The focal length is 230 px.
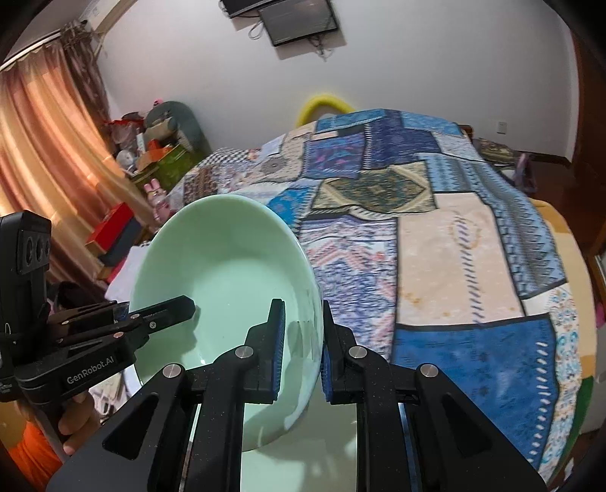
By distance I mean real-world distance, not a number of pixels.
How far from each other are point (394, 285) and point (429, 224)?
0.118 metres

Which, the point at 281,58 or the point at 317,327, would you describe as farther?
the point at 281,58

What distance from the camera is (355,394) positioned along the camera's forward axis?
0.065 metres

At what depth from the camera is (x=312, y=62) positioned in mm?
1058

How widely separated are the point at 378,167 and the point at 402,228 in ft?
0.857

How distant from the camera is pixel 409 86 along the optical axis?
1.027m

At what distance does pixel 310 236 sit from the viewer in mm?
394

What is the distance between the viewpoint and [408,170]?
458 millimetres

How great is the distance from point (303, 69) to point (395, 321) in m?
1.464

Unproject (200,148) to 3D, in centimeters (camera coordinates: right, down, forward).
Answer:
(-72.1, -77.1, 153.2)

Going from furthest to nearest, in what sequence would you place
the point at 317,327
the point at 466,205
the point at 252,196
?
the point at 252,196, the point at 466,205, the point at 317,327

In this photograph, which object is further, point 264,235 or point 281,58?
point 281,58

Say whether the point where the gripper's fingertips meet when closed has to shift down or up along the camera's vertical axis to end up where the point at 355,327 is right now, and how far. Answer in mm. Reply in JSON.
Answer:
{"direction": "down", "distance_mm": 48}

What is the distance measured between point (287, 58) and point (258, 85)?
0.269 meters

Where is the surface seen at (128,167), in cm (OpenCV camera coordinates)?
(-130.6, -65.5, 138.8)

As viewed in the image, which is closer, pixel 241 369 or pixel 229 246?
pixel 241 369

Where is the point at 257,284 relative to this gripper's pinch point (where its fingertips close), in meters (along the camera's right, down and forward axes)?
(-0.028, -0.014, 0.027)

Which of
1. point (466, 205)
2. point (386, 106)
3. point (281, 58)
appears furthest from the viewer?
point (386, 106)

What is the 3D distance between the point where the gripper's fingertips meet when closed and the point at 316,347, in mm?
41

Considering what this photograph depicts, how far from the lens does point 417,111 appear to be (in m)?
1.138

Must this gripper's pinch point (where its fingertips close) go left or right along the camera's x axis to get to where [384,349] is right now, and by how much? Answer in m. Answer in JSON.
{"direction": "right", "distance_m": 0.091}

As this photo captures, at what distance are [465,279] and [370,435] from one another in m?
0.279

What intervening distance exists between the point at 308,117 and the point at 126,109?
5.427 feet

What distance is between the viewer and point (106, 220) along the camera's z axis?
83.8 centimetres

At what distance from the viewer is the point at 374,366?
0.070 metres

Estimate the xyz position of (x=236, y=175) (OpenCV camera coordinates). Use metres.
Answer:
(-0.244, -0.311, 0.899)

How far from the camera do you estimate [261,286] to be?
0.505 ft
